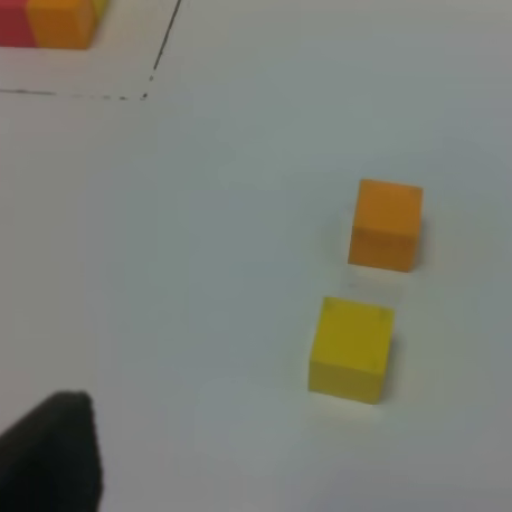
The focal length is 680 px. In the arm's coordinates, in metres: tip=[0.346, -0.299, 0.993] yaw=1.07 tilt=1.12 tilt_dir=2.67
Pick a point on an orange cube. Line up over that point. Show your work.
Orange cube: at (386, 224)
Going straight down, the gripper lands: below the picture
Gap right in the picture ≈ 0.048 m
Gap up in the picture ≈ 0.226 m
Picture right, in the arm's axes = (cos(yaw), sin(yaw)) = (cos(1.07), sin(1.07)) = (0.480, 0.877)
Picture up, in the arm's axes = (-sin(yaw), cos(yaw)) = (-0.877, 0.480)
Move = gap right × picture right + gap up × picture up = 0.048 × (0.480, 0.877) + 0.226 × (-0.877, 0.480) = (-0.175, 0.151) m
New position = tip + move = (0.346, -0.299) + (-0.175, 0.151) = (0.171, -0.148) m
Distance to move = √((-0.175)² + 0.151²) = 0.231 m
Lined up to begin with (within 0.02 m)? 0.231 ≥ 0.02, so no
